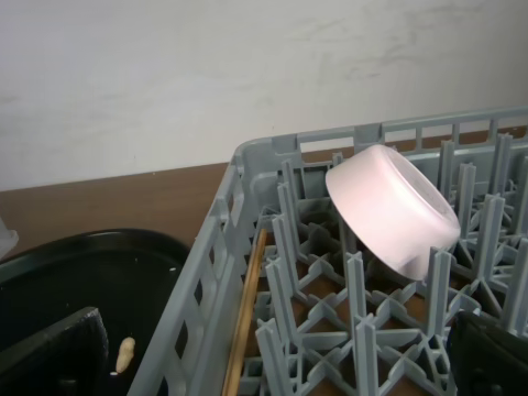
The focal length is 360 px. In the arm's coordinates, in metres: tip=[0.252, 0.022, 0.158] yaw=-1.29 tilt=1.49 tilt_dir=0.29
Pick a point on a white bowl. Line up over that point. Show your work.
White bowl: at (398, 215)
Going straight down, the gripper lands: below the image
Offset right in the image ≈ 0.078 m
Offset up in the image ≈ 0.150 m
Image right, in the arm's axes = (cos(yaw), sin(yaw)) = (cos(-1.29), sin(-1.29)) = (0.277, -0.961)
Image up, in the arm's axes = (-sin(yaw), cos(yaw)) = (0.961, 0.277)
Move = offset right × image right + offset up × image up = 0.078 × (0.277, -0.961) + 0.150 × (0.961, 0.277) = (0.166, -0.033) m
Goal = tip + move = (0.252, 0.022) + (0.166, -0.033) = (0.418, -0.011) m
Distance to move = √(0.166² + (-0.033)²) = 0.169 m
Lined up already (within 0.02 m)? 0.169 ≥ 0.02, so no
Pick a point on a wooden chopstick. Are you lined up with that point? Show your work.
Wooden chopstick: at (234, 366)
Going straight down, the gripper lands: below the image
Offset right in the image ≈ -0.052 m
Offset up in the image ≈ 0.093 m
Image right, in the arm's axes = (cos(yaw), sin(yaw)) = (cos(-1.29), sin(-1.29)) = (0.277, -0.961)
Image up, in the arm's axes = (-sin(yaw), cos(yaw)) = (0.961, 0.277)
Move = offset right × image right + offset up × image up = -0.052 × (0.277, -0.961) + 0.093 × (0.961, 0.277) = (0.075, 0.076) m
Goal = tip + move = (0.252, 0.022) + (0.075, 0.076) = (0.327, 0.098) m
Distance to move = √(0.075² + 0.076²) = 0.107 m
Lined up (within 0.02 m)? 0.107 ≥ 0.02, so no
